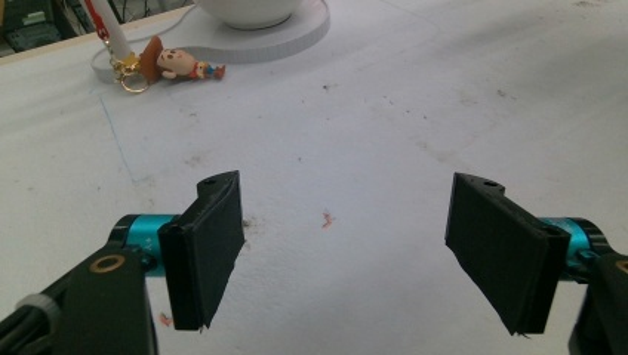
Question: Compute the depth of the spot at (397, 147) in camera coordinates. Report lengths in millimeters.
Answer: around 233 mm

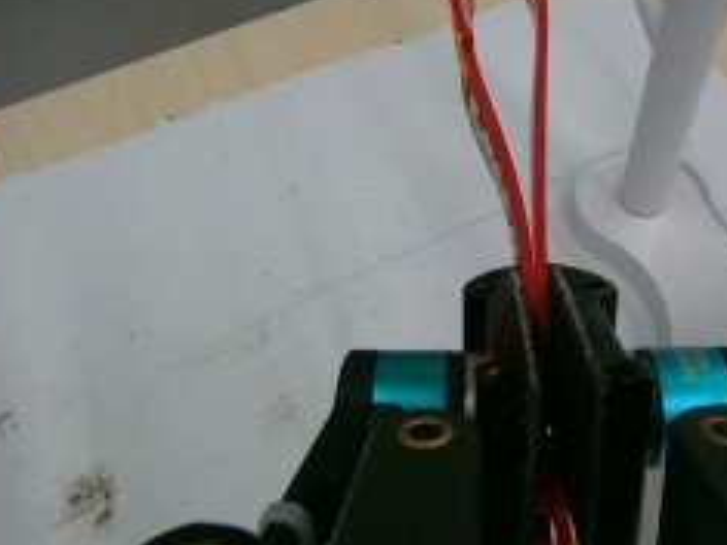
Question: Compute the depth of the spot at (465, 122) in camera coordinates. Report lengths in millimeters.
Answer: around 332 mm

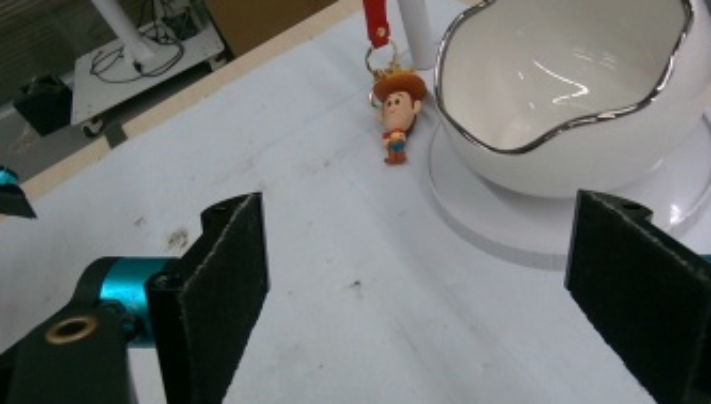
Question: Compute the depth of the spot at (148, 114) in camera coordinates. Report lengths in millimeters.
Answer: around 544 mm

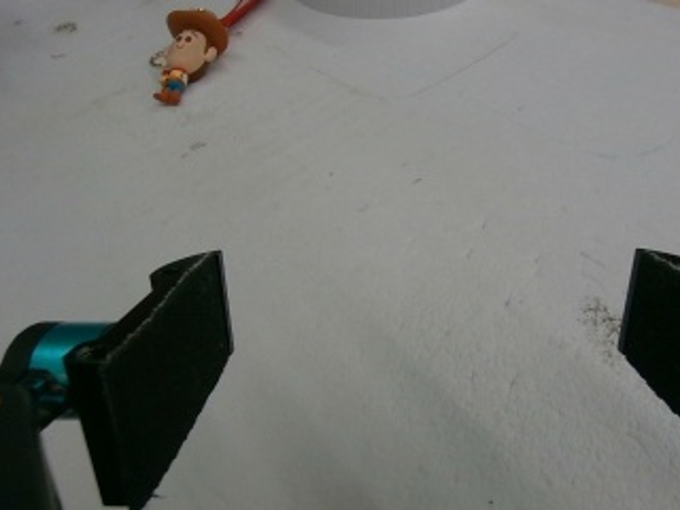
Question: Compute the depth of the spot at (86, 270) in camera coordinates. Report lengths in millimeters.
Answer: around 207 mm

